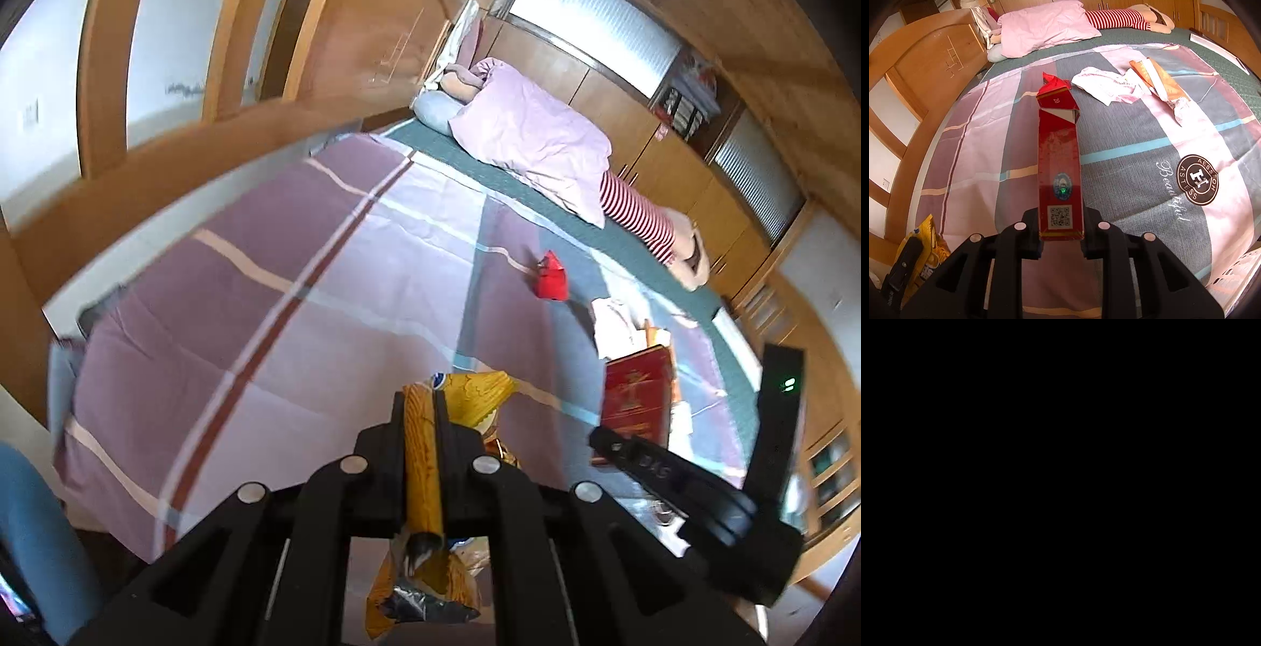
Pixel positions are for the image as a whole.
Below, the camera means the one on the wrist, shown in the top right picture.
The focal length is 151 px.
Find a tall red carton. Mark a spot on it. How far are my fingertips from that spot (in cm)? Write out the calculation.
Where the fingertips would meet: at (1064, 200), depth ~ 12.9 cm
Tall red carton: at (1058, 166), depth ~ 8.1 cm
Ahead = object depth - fingertip depth = 8.1 - 12.9 = -4.8 cm
Right of the fingertips ~ -0.3 cm
Down from the fingertips ~ -3.3 cm
Distance = sqrt(ahead**2 + right**2 + down**2) = sqrt((-4.8)**2 + (-0.3)**2 + (-3.3)**2) = 5.8 cm
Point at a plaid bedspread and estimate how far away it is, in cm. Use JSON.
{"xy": [1138, 152], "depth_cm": 19.7}
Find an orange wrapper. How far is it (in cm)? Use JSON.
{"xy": [1160, 81], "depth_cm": 22.3}
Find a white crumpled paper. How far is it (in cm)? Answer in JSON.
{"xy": [1108, 84], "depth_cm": 23.3}
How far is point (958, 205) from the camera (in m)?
0.222
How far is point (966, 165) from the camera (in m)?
0.270
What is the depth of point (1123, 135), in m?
0.218
